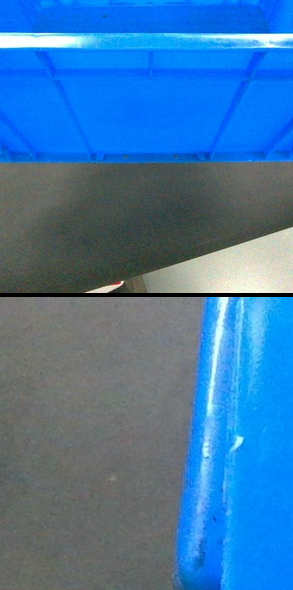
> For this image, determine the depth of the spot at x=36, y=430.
Depth: 0.566 metres.
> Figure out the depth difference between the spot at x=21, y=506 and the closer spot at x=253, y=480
The spot at x=21, y=506 sits 0.417 metres further back.
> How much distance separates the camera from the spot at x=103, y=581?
That's 0.433 metres.
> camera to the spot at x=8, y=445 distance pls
Estimated at 0.552 metres.
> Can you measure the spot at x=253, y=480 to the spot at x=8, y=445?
0.496 metres or so.
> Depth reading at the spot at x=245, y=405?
0.084 metres, roughly.
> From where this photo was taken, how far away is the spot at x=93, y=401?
0.595 metres or so.
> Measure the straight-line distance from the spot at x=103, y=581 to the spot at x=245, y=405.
Roughly 0.370 metres.
